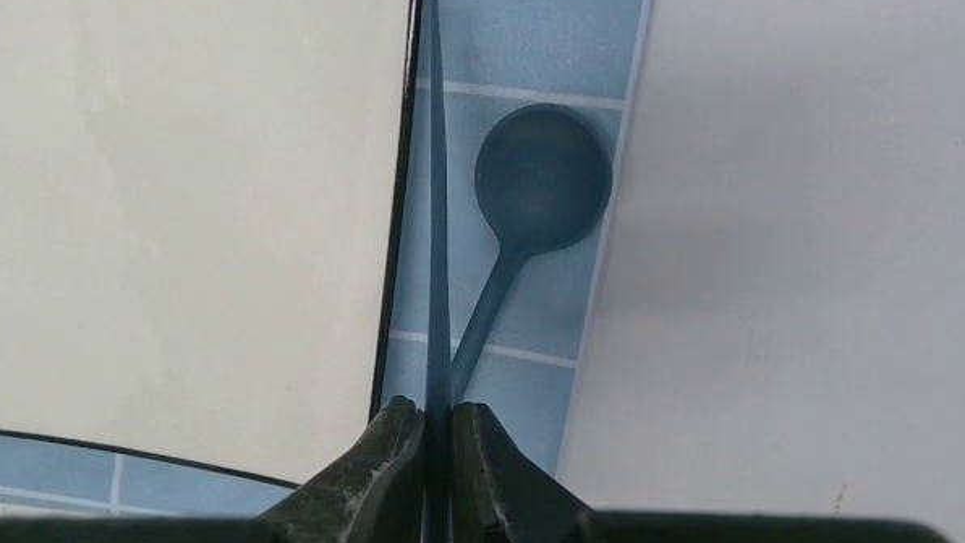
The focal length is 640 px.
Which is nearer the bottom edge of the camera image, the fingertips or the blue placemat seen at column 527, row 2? the fingertips
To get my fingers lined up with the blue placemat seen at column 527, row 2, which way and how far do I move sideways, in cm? right by 2.5
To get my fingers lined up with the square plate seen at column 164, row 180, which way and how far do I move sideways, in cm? left by 8.9
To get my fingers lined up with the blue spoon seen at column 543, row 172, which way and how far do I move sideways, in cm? right by 3.1
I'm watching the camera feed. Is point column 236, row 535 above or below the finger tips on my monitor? below
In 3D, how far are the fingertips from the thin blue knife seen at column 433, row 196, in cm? 7.8
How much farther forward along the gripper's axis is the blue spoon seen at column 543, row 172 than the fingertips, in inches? 3.2
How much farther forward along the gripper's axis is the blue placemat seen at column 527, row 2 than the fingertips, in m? 0.112
